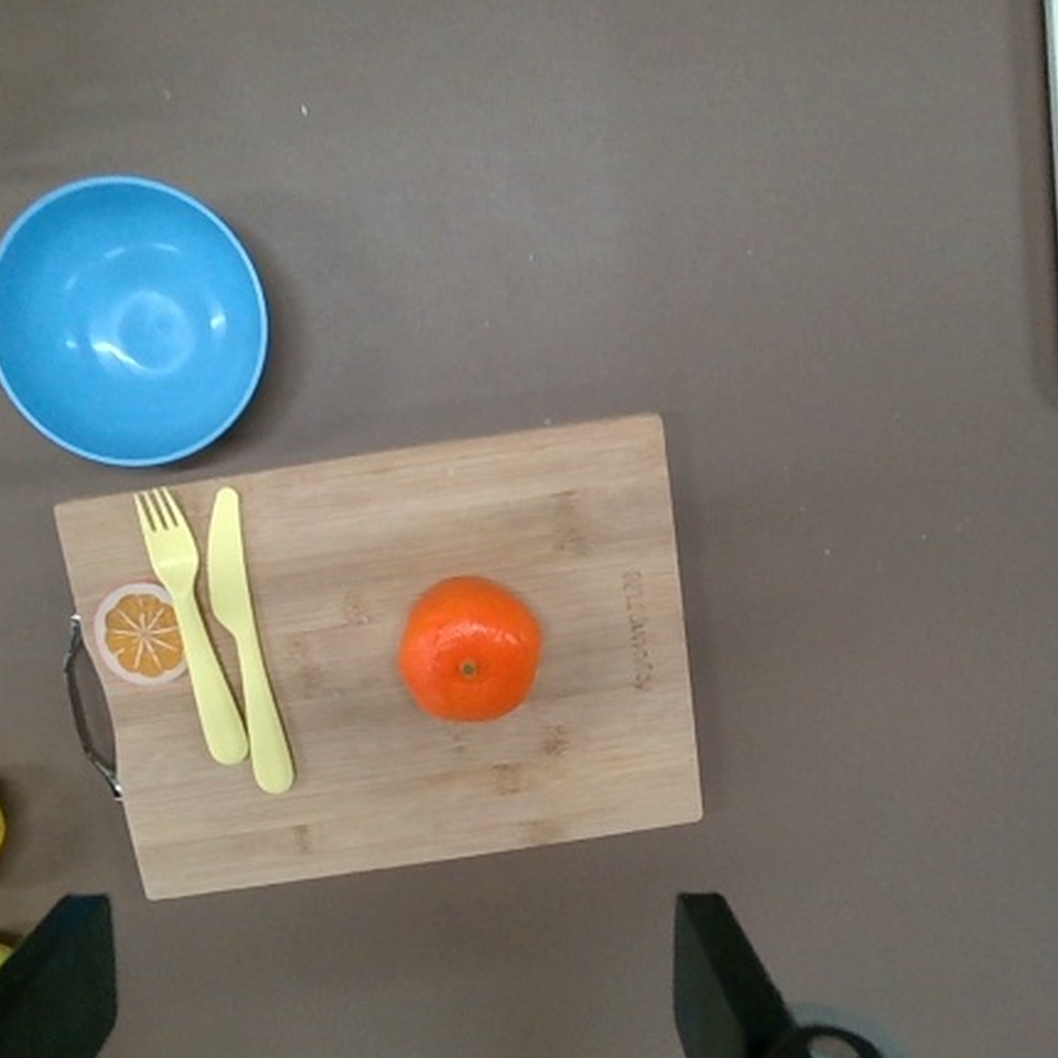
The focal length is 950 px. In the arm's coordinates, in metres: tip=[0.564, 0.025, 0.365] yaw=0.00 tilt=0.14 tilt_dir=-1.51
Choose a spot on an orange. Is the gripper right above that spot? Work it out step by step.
Orange: at (470, 649)
Where the gripper would land: (431, 522)
Gap right in the picture ~ 0.018 m
Gap up in the picture ~ -0.052 m
Picture right, in the arm's axes = (cos(yaw), sin(yaw)) = (cos(0.00), sin(0.00)) = (1.000, 0.000)
Picture up, in the arm's axes = (-sin(yaw), cos(yaw)) = (0.000, 1.000)
Move = gap right * picture right + gap up * picture up = 0.018 * (1.000, 0.000) + (-0.052) * (0.000, 1.000) = (0.018, -0.052) m
Goal = tip + move = (0.564, 0.025) + (0.018, -0.052) = (0.582, -0.027) m
Distance to move = sqrt(0.018**2 + (-0.052)**2) = 0.055 m
Lined up (within 0.02 m)? 0.055 >= 0.02, so no
